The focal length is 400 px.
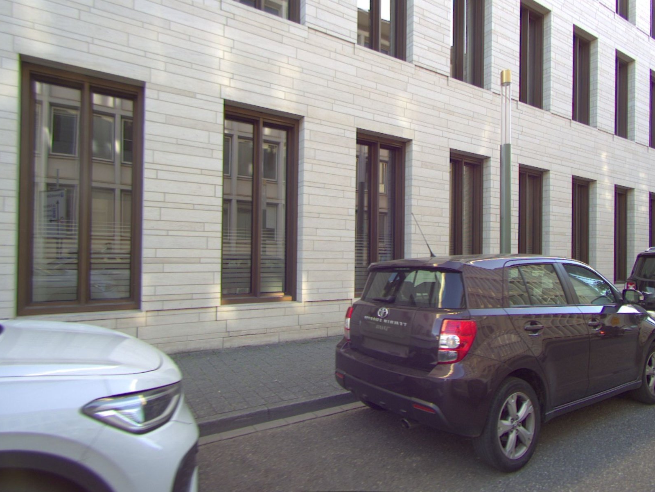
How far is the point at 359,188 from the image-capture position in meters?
10.7

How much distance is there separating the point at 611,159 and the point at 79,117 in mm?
13851

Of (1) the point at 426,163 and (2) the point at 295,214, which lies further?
(1) the point at 426,163

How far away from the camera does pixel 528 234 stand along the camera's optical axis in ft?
35.2

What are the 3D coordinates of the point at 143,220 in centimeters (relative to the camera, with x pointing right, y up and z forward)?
(-250, 33, 569)

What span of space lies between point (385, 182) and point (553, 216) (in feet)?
15.7

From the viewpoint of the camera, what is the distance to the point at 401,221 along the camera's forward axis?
8201mm

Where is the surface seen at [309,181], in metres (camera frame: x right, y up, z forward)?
(-0.30, 1.06, 6.90)

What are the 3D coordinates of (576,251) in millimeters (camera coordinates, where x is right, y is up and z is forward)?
(7607, -164, 11883)

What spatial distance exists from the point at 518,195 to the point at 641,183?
6.45 metres

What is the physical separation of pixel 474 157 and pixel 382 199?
2.41m

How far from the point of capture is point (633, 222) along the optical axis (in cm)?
1283

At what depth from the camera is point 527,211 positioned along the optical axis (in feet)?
35.3

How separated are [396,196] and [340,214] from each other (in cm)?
163

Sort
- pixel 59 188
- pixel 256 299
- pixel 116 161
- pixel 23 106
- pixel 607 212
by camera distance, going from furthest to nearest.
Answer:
pixel 59 188 → pixel 607 212 → pixel 116 161 → pixel 256 299 → pixel 23 106

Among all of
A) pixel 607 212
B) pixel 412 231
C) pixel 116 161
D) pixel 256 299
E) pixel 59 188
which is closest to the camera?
pixel 256 299

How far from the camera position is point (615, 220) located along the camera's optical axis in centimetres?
1300

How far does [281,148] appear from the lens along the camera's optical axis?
23.8ft

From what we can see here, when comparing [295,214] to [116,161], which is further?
[116,161]

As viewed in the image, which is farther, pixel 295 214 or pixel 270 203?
pixel 270 203

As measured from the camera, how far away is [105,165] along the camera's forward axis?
10285 millimetres

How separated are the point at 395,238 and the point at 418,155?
5.55 feet

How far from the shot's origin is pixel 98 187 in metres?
10.1
